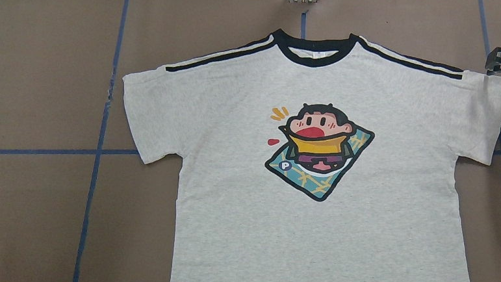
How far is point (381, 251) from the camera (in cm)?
82.5
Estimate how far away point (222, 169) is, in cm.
88.2
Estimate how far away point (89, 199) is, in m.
0.858
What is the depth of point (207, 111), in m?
0.928
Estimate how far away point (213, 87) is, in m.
0.944
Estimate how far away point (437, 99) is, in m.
0.938
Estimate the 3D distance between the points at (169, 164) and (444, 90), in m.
0.578
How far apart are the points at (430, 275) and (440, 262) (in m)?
0.032
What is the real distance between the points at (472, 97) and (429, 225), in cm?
30.1
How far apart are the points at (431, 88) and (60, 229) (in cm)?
77.5
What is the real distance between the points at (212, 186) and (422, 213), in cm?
40.1
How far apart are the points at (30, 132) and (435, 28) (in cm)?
88.4
